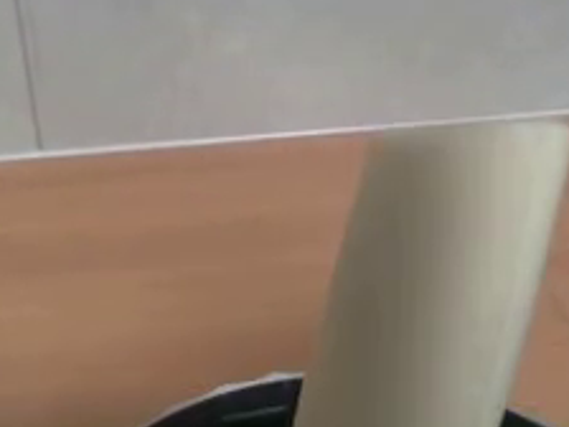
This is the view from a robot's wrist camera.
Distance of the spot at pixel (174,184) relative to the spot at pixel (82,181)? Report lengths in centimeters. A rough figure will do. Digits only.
7

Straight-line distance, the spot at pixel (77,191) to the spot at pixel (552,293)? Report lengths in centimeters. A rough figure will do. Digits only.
34

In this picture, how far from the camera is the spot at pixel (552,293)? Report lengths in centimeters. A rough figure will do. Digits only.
55

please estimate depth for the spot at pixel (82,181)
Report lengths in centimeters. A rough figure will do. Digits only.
61

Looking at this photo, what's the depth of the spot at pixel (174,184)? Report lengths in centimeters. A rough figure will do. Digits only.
61

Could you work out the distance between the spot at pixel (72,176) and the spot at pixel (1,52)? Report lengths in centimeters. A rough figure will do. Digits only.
11

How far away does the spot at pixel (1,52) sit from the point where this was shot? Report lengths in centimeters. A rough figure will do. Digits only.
62

